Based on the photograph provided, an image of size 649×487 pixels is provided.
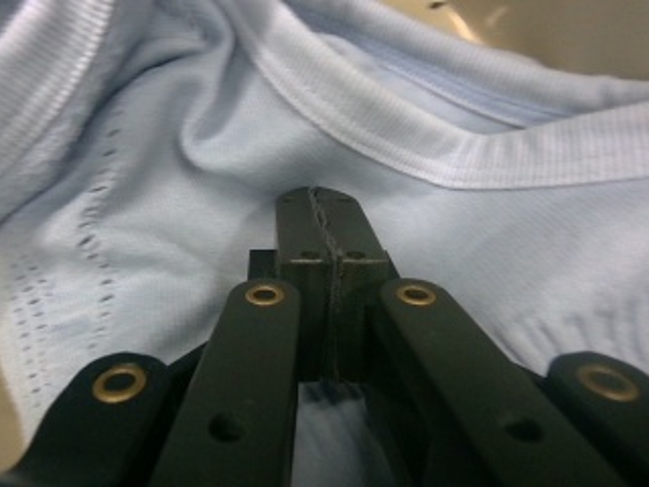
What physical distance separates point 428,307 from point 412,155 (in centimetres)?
5.4

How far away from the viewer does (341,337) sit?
85mm

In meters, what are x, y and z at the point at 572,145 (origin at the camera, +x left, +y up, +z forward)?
(-0.060, 0.024, 0.113)

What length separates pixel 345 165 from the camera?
0.385 feet

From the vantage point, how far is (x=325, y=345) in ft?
0.288

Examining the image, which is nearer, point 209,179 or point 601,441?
point 601,441

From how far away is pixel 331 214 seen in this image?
0.333ft

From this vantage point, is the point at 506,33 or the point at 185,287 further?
the point at 506,33

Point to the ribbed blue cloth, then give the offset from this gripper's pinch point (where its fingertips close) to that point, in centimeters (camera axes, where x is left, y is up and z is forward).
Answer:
(159, 203), offset (4.3, 1.3, 0.2)

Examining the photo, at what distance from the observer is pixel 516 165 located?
0.116 meters

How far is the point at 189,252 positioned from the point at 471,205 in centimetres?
7.4

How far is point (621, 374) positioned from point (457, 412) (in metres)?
0.028

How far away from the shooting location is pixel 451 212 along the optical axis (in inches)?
4.61

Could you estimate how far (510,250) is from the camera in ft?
0.361

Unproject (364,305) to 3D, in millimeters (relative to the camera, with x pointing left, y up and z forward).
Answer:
(-7, -12, 84)

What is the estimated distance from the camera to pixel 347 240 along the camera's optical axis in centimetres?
9.0

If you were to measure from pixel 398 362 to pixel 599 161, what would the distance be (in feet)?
0.255

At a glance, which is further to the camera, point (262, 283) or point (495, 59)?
point (495, 59)
